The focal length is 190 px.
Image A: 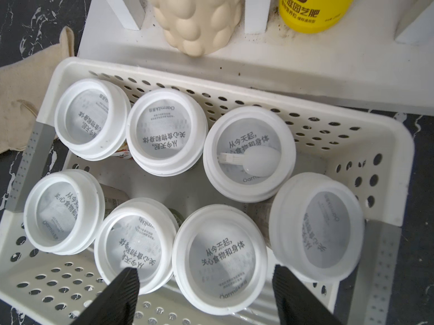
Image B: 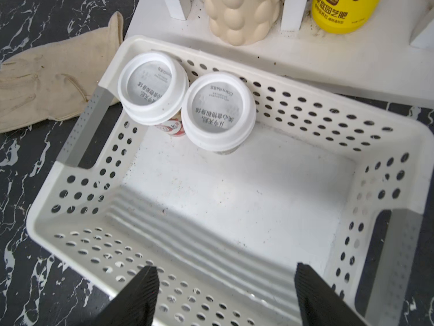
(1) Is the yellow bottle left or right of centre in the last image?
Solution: right
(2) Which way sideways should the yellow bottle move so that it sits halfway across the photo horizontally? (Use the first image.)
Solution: left
